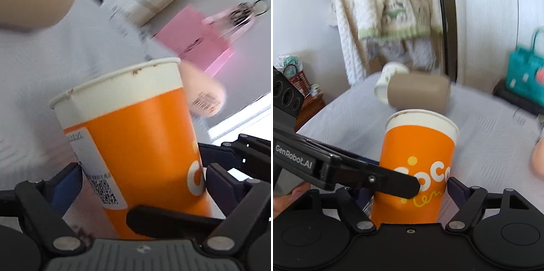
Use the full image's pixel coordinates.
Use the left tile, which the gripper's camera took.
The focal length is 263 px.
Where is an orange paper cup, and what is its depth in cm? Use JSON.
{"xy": [138, 149], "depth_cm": 12.1}
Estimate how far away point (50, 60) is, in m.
0.215
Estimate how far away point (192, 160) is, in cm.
13.4
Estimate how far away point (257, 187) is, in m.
0.094
